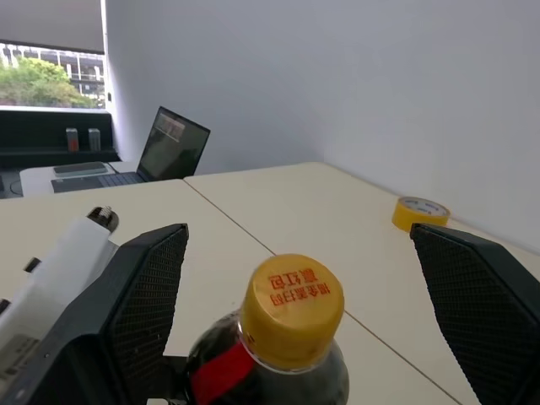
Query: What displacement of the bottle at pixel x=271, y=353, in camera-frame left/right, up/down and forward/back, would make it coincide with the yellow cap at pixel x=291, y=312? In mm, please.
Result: right by 5 mm, up by 12 mm, back by 3 mm
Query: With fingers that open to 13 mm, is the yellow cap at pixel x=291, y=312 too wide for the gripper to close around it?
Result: yes
